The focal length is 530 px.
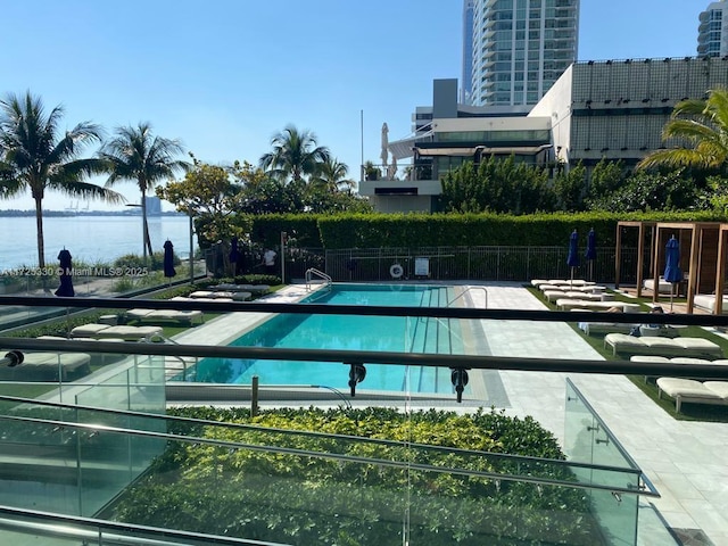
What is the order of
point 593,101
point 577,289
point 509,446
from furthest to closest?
point 593,101 → point 577,289 → point 509,446

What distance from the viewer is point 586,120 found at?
1252 inches

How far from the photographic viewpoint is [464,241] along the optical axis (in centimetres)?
2303

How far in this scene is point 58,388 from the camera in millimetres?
3807

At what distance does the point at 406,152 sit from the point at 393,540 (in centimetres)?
5808

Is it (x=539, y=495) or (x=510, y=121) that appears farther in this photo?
(x=510, y=121)

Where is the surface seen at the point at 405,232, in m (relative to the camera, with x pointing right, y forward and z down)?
(1.80, 23.20, -1.75)

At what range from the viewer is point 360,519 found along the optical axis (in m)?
2.27

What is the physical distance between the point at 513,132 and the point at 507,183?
11107mm

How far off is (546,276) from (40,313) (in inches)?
834

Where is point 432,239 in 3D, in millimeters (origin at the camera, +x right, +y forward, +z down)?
(2985, 23156, -1455)

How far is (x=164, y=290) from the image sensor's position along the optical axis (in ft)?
60.1

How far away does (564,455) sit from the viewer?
3635 millimetres

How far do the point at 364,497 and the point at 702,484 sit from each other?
2.46 metres

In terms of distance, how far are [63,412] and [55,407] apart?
0.18ft

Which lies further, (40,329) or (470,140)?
(470,140)

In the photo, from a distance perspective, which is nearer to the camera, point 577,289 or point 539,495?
point 539,495

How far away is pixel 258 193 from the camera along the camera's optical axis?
89.7 ft

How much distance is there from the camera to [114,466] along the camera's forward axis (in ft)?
10.2

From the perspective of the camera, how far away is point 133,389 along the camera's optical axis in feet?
15.6

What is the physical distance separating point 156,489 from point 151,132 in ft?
104

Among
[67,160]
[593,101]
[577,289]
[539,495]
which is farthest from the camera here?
[593,101]

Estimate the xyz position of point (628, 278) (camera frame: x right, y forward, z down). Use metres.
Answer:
(10.76, 21.72, 0.21)
